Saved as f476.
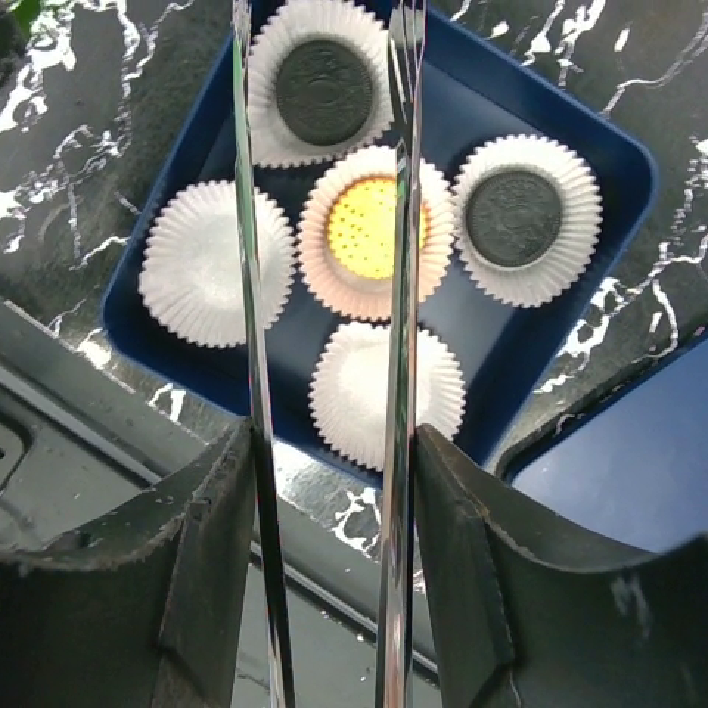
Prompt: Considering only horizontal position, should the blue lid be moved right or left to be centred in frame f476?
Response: Left

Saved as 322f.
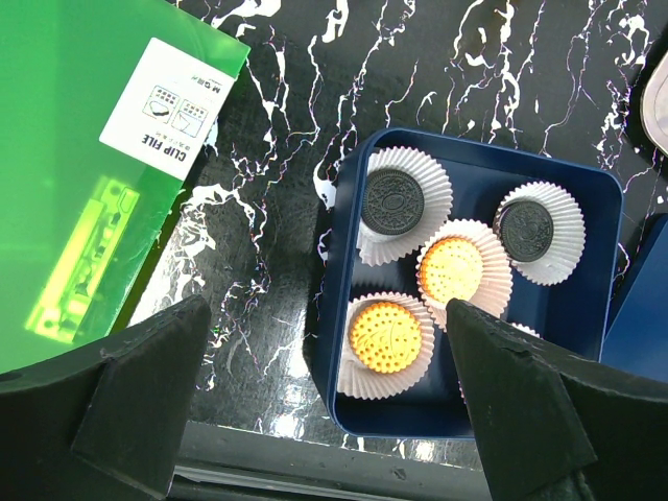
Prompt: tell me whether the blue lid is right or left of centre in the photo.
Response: Right

